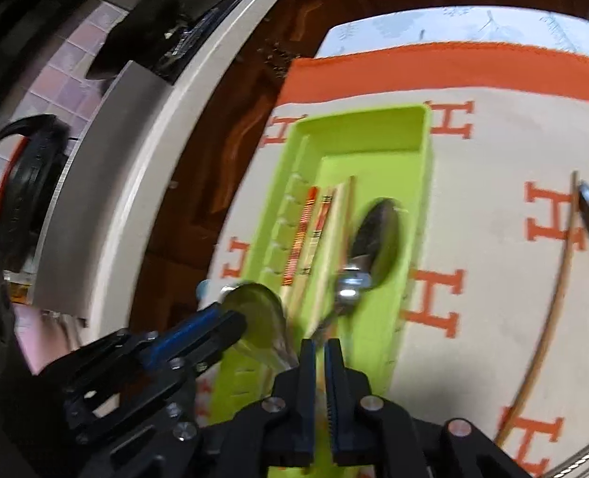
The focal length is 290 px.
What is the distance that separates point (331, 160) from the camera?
0.254 metres

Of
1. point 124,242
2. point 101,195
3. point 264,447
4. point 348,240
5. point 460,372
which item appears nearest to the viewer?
point 264,447

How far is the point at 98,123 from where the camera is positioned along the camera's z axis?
289mm

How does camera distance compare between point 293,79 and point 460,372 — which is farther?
point 293,79

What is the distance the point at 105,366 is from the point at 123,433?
0.165ft

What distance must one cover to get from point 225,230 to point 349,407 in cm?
25.4

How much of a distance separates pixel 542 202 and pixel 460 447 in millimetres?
173

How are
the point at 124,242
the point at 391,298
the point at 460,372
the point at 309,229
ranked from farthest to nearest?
1. the point at 124,242
2. the point at 309,229
3. the point at 391,298
4. the point at 460,372

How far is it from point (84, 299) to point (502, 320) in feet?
1.425

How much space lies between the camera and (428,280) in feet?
0.564

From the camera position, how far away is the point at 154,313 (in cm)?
34.1

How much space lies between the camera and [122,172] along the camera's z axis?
33.3cm

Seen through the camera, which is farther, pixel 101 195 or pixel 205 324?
pixel 101 195

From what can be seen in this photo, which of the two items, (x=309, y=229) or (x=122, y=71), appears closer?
(x=309, y=229)

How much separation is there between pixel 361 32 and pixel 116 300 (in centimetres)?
47.1

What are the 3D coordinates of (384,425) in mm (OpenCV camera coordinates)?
(23, 49, 62)

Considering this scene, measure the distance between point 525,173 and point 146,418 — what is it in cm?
26.3

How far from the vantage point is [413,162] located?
20.5 cm

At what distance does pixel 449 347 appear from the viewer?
0.488 feet

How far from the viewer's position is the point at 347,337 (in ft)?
0.621

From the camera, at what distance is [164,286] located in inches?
13.91

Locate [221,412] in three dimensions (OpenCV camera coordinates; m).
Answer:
(-0.060, 0.133, 0.189)

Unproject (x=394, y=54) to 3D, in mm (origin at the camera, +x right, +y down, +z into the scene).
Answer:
(105, -212, 260)
